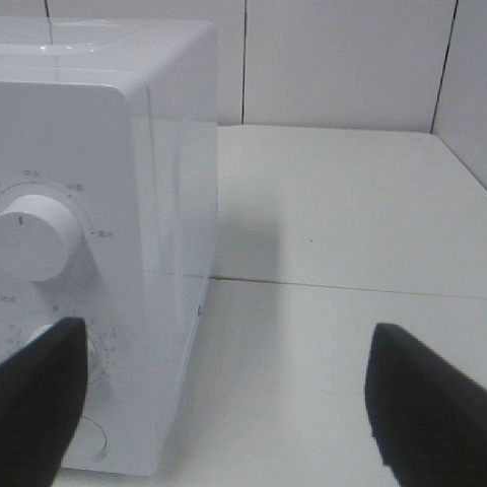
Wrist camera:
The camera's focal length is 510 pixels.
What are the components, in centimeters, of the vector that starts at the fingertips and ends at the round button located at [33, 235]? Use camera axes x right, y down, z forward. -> (-8.7, -2.6, 10.4)
